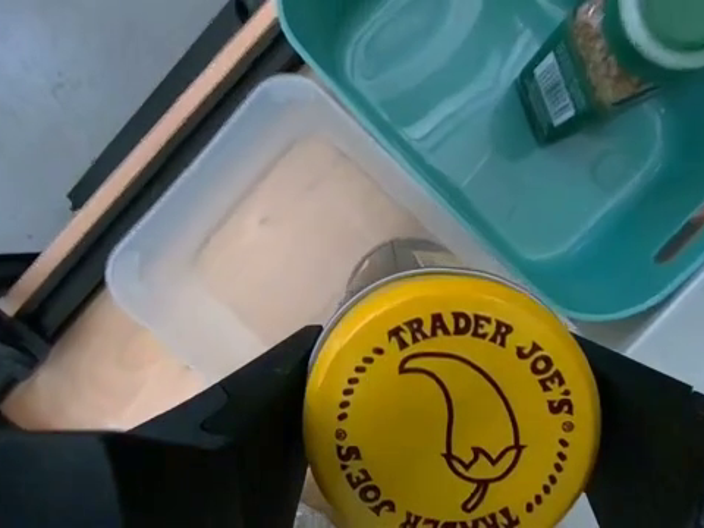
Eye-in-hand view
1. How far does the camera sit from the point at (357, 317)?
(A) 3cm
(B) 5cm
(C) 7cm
(C)
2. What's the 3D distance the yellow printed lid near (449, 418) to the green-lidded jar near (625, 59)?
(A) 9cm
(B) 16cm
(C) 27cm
(B)
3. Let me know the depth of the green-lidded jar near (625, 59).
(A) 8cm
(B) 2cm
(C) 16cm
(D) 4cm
(C)
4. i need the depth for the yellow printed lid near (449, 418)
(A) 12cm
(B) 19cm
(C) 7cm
(C)
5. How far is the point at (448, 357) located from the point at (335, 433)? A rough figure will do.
2cm
